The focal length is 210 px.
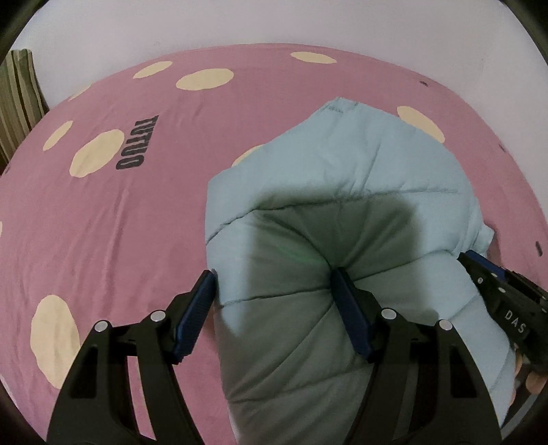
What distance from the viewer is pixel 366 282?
4.30 inches

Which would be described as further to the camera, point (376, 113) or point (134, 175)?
point (134, 175)

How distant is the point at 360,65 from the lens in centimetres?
37.4

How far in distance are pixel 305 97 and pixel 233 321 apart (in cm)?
28.8

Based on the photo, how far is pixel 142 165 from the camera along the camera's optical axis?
7.13 inches

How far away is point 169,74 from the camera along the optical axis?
0.993 ft

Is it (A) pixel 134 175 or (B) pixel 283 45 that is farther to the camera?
(B) pixel 283 45

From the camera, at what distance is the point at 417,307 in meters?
0.088

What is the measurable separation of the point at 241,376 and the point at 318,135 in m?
0.125

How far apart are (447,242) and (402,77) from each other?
1.835 feet

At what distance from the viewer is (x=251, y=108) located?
0.234 metres

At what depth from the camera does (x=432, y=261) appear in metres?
0.103

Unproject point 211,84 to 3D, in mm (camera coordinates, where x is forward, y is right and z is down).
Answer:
(269, -105, -224)

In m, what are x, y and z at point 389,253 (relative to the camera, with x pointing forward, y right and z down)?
(0.106, 0.063, 0.016)

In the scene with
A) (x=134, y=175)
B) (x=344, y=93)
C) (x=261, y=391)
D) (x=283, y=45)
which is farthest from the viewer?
(x=283, y=45)

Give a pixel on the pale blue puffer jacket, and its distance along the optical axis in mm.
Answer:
[360, 178], 101 mm

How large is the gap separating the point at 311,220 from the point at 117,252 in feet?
0.495

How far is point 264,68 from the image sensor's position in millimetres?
304
